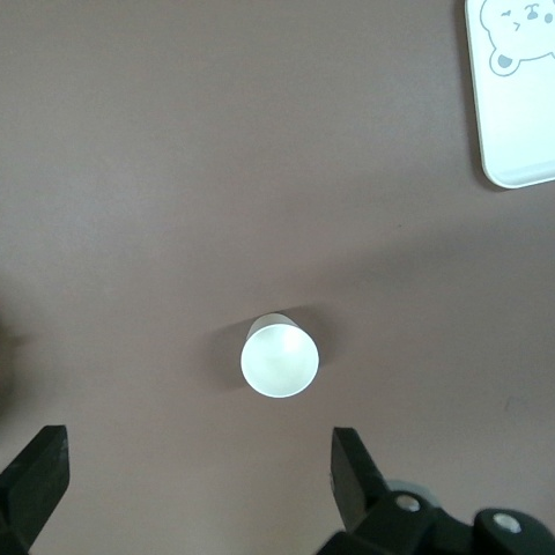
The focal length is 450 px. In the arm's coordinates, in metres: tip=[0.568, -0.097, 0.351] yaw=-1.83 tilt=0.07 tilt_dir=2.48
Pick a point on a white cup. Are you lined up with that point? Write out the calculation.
White cup: at (279, 361)
Spot straight below the gripper: (227, 289)
Gap right in the picture ≈ 0.052 m
Gap up in the picture ≈ -0.060 m
Picture right, in the arm's axes = (cos(yaw), sin(yaw)) = (cos(-1.83), sin(-1.83)) = (-0.256, -0.967)
Picture up, in the arm's axes = (-sin(yaw), cos(yaw)) = (0.967, -0.256)
Move = gap right × picture right + gap up × picture up = 0.052 × (-0.256, -0.967) + (-0.060) × (0.967, -0.256) = (-0.071, -0.035) m
Goal = tip + move = (0.568, -0.097) + (-0.071, -0.035) = (0.497, -0.132) m
Length of the move = √((-0.071)² + (-0.035)²) = 0.079 m
Lined up (within 0.02 m)? 0.079 ≥ 0.02, so no
